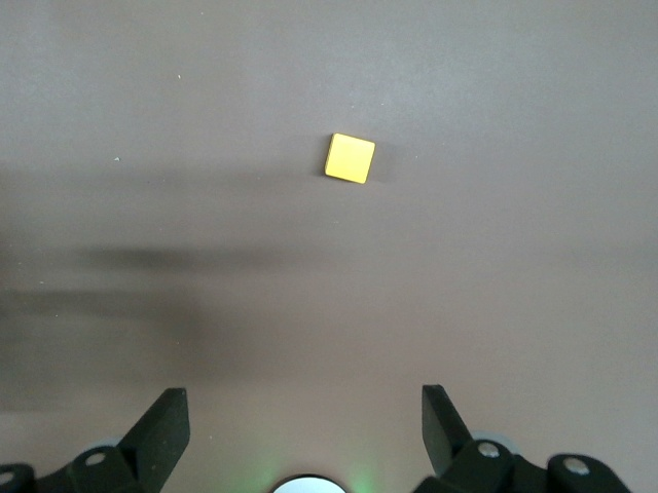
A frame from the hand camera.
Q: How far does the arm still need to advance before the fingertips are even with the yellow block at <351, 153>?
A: about 329 mm
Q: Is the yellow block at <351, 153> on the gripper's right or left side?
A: right
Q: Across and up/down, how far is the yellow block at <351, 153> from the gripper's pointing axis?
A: right 37 mm, up 136 mm
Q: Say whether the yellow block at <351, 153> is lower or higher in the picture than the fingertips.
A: higher
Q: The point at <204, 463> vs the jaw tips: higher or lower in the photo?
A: lower
